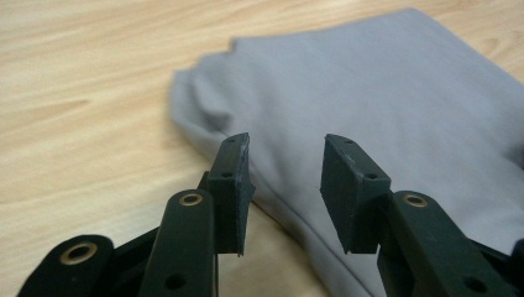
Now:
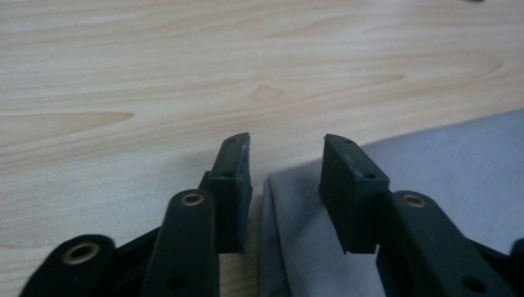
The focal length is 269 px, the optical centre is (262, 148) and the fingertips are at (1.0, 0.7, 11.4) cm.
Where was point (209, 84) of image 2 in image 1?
[149, 70]
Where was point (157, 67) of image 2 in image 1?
[104, 64]
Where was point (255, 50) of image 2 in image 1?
[185, 39]
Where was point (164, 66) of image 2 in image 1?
[111, 63]
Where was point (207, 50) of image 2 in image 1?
[145, 46]
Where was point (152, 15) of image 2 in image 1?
[96, 27]
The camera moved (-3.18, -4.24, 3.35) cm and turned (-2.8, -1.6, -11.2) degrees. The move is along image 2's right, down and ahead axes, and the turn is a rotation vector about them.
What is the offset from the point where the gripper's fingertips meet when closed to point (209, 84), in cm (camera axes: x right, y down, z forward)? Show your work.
Match in image 1: (149, 70)
Lens distortion: small
Corrected for the turn = (149, 70) rotated by (2.8, 1.6, 11.2) degrees = (174, 36)
Parallax in y = 36 - 84 = -48 px
Pixels from centre = 36 - 148 = -112 px
Depth = (focal length * move down - pixels from centre * move ahead) / parallax = (269 * (-4.24) - (-112) * 3.35) / (-48) = (-1140.56 - (-375.2)) / (-48) = -765.36 / (-48) = 15.9 cm
Right of the camera = (x - centre x) * depth / focal length = (209 - 262) * 15.9 / 269 = -3.1 cm
Down from the camera = (y - centre y) * depth / focal length = (84 - 148) * 15.9 / 269 = -3.8 cm
From the fingertips = (right, down, depth) - fingertips = (-3.1, -3.8, 15.9) - (1.0, 0.7, 11.4) = (-4.1, -4.5, 4.5) cm
Would closing now pinch that exact spot? no
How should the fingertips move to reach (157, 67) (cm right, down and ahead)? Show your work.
Match in image 1: (104, 64)
Lens distortion: small
Corrected for the turn = (104, 64) rotated by (2.8, 1.6, 11.2) degrees = (132, 22)
Parallax in y = 22 - 67 = -45 px
Pixels from centre = 22 - 148 = -126 px
Depth = (focal length * move down - pixels from centre * move ahead) / parallax = (269 * (-4.24) - (-126) * 3.35) / (-45) = (-1140.56 - (-422.1)) / (-45) = -718.46 / (-45) = 16.0 cm
Right of the camera = (x - centre x) * depth / focal length = (157 - 262) * 16.0 / 269 = -6.2 cm
Down from the camera = (y - centre y) * depth / focal length = (67 - 148) * 16.0 / 269 = -4.8 cm
From the fingertips = (right, down, depth) - fingertips = (-6.2, -4.8, 16.0) - (1.0, 0.7, 11.4) = (-7.2, -5.5, 4.6) cm
Would closing now pinch that exact spot? no
